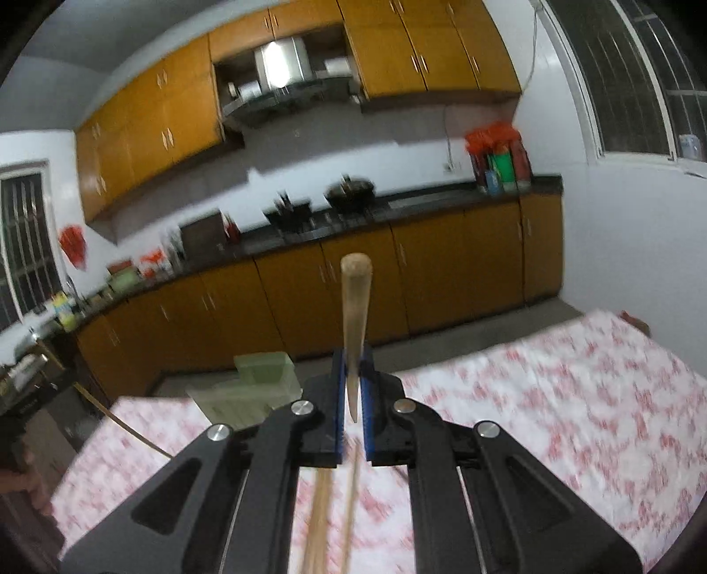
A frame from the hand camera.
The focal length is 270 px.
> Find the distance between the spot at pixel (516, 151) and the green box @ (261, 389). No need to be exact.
2.06 m
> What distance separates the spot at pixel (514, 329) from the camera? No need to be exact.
1.42 m
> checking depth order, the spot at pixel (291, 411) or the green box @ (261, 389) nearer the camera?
the spot at pixel (291, 411)
